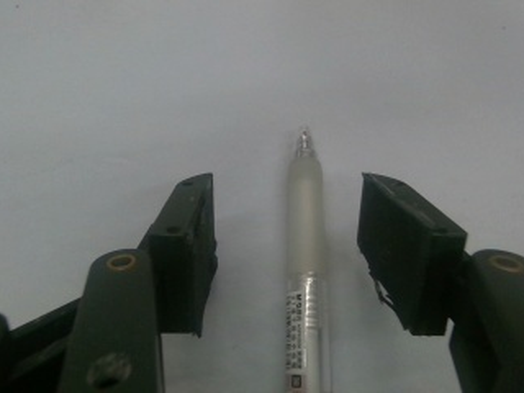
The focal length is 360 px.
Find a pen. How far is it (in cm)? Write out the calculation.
Location: (307, 271)
Edge pixels: (287, 261), (325, 261)
Span in the image = 325 − 287 = 38 px
Real span ≈ 1.1 cm
Depth = focal length × real span / span in the image = 360 × 1.1 / 38 = 10.4 cm
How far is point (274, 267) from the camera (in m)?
0.11
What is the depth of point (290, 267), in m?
0.10
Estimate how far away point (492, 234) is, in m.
0.12
